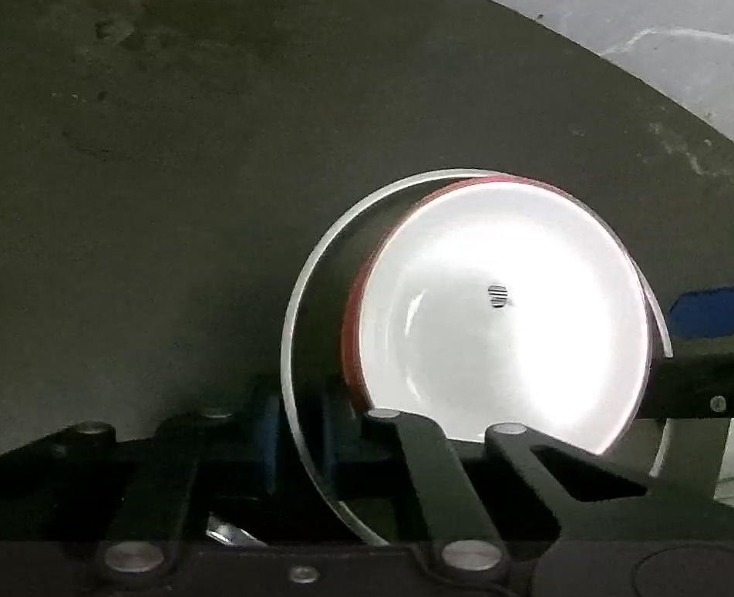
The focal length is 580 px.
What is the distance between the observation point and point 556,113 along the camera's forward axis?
0.274 m

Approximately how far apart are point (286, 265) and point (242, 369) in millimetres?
43

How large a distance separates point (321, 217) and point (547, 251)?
0.095 meters

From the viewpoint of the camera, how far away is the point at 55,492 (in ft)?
0.221

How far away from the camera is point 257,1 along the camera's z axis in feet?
0.884

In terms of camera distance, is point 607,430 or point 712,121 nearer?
point 607,430

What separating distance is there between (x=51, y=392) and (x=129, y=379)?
3.0cm

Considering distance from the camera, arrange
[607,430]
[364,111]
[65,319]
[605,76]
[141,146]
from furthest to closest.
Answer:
[605,76] → [364,111] → [141,146] → [65,319] → [607,430]

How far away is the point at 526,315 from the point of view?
16.5cm

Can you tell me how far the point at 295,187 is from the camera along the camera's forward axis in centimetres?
23.1

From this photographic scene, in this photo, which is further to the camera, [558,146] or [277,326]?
[558,146]

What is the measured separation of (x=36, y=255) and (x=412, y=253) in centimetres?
14.9

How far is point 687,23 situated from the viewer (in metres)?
0.262

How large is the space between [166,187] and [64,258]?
5.1 cm

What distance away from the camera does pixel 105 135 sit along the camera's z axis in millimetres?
224

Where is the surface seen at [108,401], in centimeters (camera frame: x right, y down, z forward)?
(-8.9, 3.8, 18.5)

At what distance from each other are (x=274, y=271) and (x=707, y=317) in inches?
7.06

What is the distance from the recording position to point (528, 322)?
164mm

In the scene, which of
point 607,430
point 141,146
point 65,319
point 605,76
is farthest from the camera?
point 605,76

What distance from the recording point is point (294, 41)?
26.2 cm

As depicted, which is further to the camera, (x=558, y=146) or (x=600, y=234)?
(x=558, y=146)

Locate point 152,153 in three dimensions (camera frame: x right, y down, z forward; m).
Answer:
(-0.089, -0.060, 0.224)

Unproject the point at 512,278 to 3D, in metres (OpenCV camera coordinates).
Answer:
(0.043, -0.005, 0.166)
